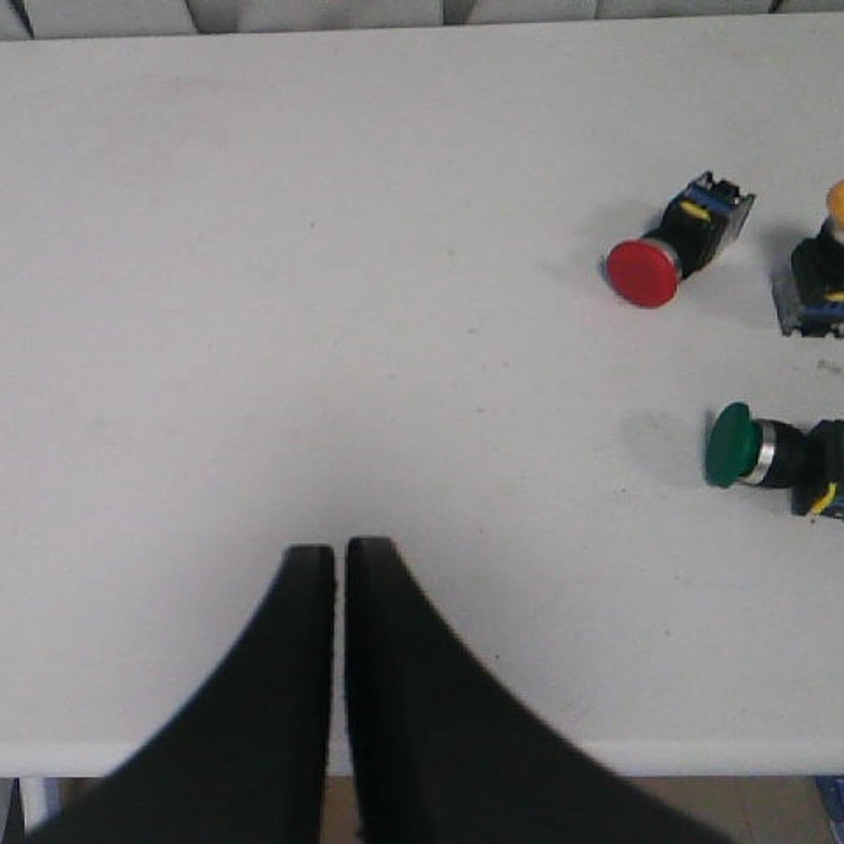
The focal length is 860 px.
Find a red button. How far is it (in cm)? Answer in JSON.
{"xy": [642, 271], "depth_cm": 43.0}
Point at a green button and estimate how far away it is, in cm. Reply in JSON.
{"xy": [735, 435], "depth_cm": 35.7}
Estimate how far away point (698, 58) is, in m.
0.58
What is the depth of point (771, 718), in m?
0.33
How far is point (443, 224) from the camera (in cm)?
49.6
